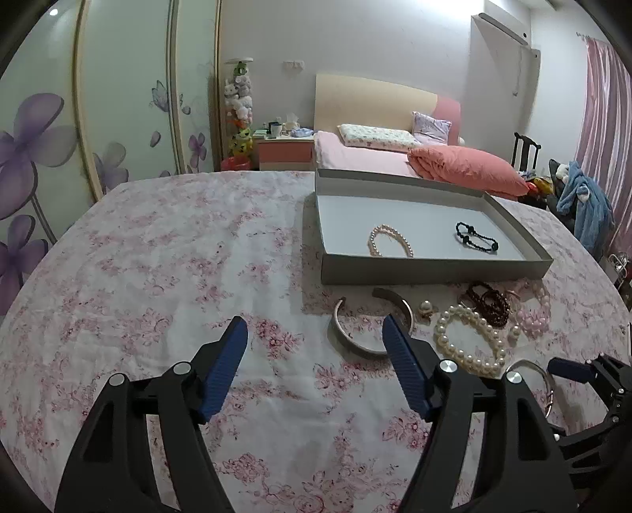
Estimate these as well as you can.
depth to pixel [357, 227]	29.1 cm
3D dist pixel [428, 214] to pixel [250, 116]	198.6 cm
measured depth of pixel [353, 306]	19.8 cm
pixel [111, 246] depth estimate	23.7 cm
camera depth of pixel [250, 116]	179.2 cm
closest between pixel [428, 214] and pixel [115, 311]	pixel [115, 311]
